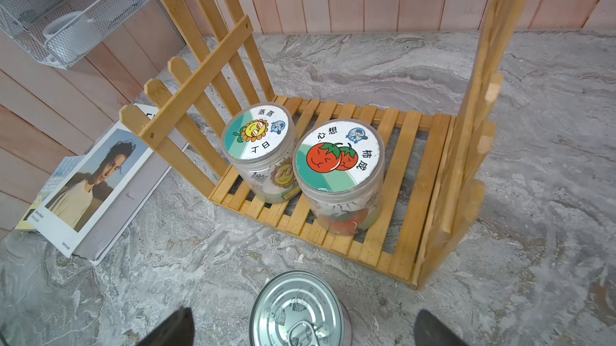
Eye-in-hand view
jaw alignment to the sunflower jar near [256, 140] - 5.1 cm left / 1.8 cm up
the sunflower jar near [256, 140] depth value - 25.1 cm
